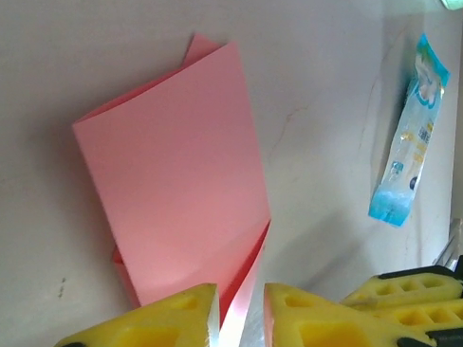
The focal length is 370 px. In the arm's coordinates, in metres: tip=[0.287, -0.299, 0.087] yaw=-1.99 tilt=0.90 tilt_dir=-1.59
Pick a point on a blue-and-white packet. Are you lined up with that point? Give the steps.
Blue-and-white packet: at (407, 146)
Going straight down, the gripper lands at: (99, 242)
Error right in the image ~ 0.298 m
Error up in the image ~ 0.012 m
Image right, in the arm's axes = (cos(yaw), sin(yaw)) = (cos(-1.99), sin(-1.99)) = (-0.407, -0.913)
Image up, in the arm's axes = (-sin(yaw), cos(yaw)) = (0.913, -0.407)
Move = error right * image right + error up * image up = 0.298 * (-0.407, -0.913) + 0.012 * (0.913, -0.407) = (-0.110, -0.277) m
Target = tip + move = (0.287, -0.299) + (-0.110, -0.277) = (0.177, -0.576) m
Length of the move = sqrt((-0.110)**2 + (-0.277)**2) = 0.298 m
Lined up (within 0.02 m)? 0.298 >= 0.02, so no
